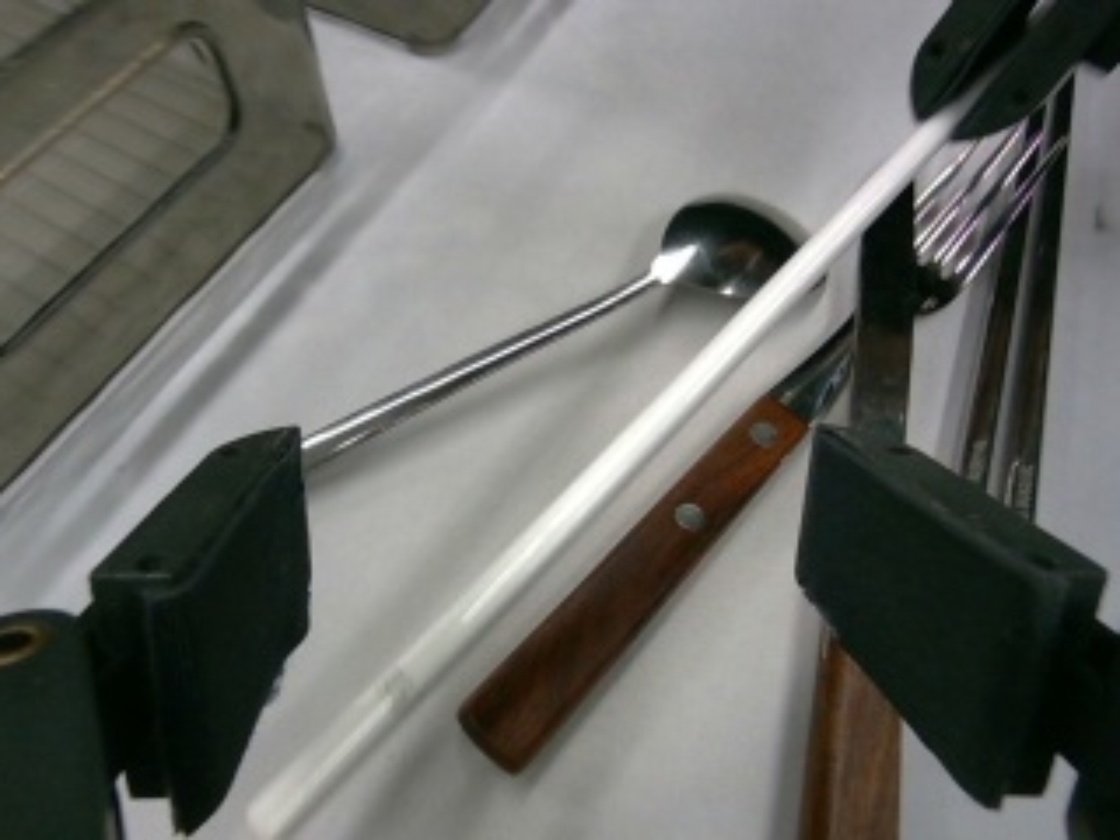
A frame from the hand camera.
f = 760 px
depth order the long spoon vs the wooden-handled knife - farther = long spoon
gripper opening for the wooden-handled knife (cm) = 1.4
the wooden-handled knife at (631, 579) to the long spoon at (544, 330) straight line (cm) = 6.5
